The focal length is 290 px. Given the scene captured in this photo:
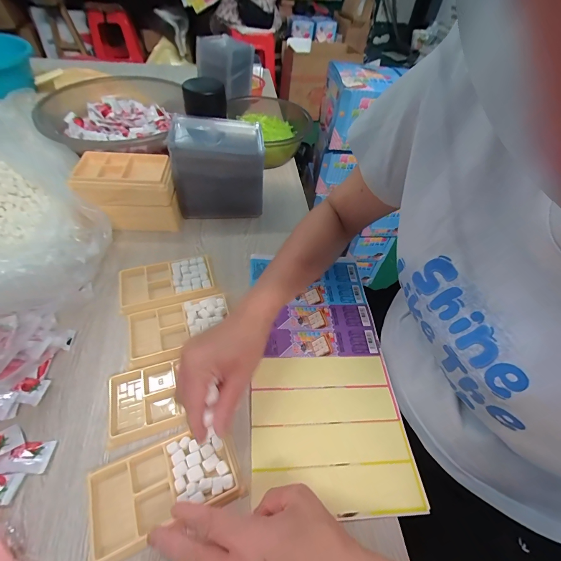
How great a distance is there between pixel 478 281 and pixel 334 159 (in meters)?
0.589

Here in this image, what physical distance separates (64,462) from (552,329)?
0.435 m

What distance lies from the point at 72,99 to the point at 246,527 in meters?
0.857

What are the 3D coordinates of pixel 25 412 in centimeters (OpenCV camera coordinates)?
(-27.5, 14.2, 31.2)

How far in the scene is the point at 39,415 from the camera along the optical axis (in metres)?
0.313

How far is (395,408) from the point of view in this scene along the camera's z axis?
346 mm

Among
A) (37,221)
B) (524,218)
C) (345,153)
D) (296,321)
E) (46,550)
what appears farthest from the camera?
(345,153)

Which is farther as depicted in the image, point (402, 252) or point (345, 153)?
point (345, 153)

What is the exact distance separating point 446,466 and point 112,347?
41.7 cm

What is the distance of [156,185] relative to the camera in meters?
0.428

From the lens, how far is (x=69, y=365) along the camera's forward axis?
351 millimetres

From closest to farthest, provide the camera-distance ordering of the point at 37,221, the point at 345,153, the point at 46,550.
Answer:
the point at 46,550 → the point at 37,221 → the point at 345,153

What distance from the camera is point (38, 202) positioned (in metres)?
0.473

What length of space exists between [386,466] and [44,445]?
35.3cm

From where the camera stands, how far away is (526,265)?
20.5 centimetres

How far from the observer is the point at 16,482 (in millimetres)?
275

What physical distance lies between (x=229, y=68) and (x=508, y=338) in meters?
0.732

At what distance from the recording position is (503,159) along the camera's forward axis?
0.203 metres

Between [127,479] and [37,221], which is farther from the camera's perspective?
[37,221]

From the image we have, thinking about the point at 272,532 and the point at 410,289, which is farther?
the point at 410,289

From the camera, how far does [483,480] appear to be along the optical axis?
300 mm

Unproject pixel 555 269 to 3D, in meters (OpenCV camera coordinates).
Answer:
(0.181, -0.007, 0.191)

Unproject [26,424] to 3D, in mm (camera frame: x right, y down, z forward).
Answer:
(-268, 152, 307)
